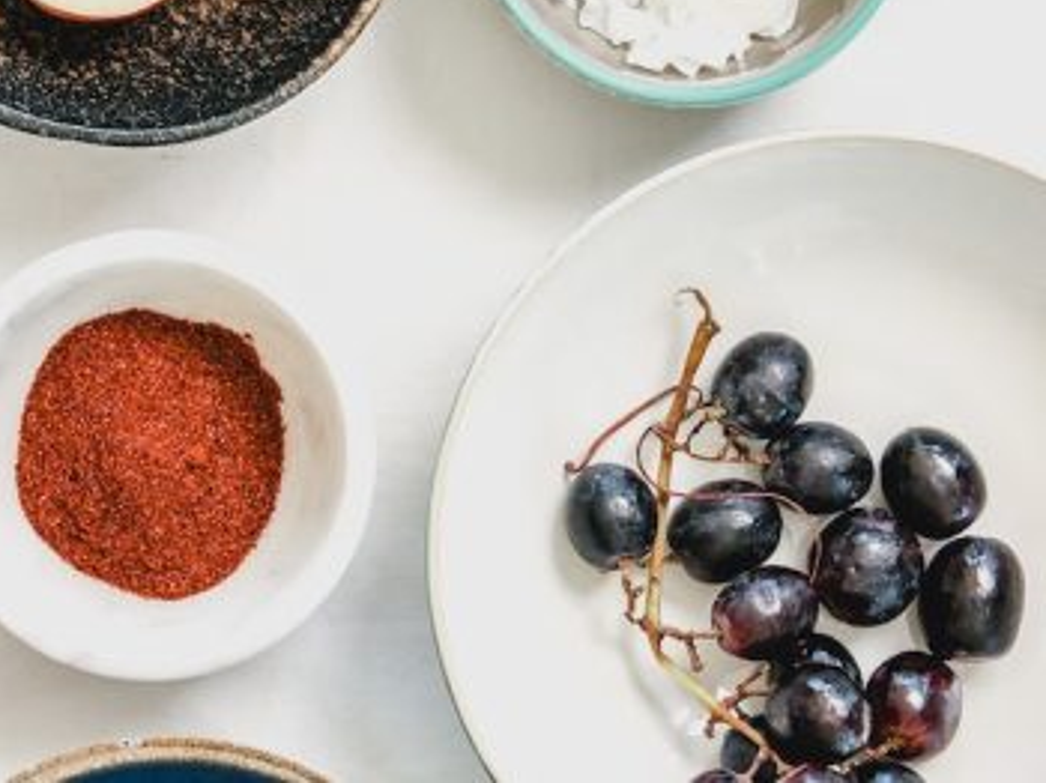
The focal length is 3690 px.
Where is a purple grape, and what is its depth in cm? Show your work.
Position in the image: (972, 599)
Opposite edges: (957, 655), (987, 539)
Apparent size = sqrt((987 - 957)^2 + (655 - 539)^2) = 120 px
Actual size ≈ 2.5 cm
Depth = focal length * actual size / apparent size = 3690 * 2.5 / 120 = 76.9 cm
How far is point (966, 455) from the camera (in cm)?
77.1
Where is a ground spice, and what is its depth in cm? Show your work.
Position in the image: (150, 452)
Opposite edges: (141, 312), (162, 599)
Apparent size = sqrt((162 - 141)^2 + (599 - 312)^2) = 288 px
Actual size ≈ 6.1 cm
Depth = focal length * actual size / apparent size = 3690 * 6.1 / 288 = 78.2 cm
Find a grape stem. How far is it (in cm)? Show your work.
Position in the image: (658, 545)
Opposite edges: (688, 288), (712, 718)
Apparent size = sqrt((712 - 688)^2 + (718 - 288)^2) = 431 px
Actual size ≈ 8.9 cm
Depth = focal length * actual size / apparent size = 3690 * 8.9 / 431 = 76.2 cm
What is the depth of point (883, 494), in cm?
78.0
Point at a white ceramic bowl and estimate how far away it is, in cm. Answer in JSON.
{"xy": [85, 599], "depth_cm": 78.9}
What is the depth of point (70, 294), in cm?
77.3
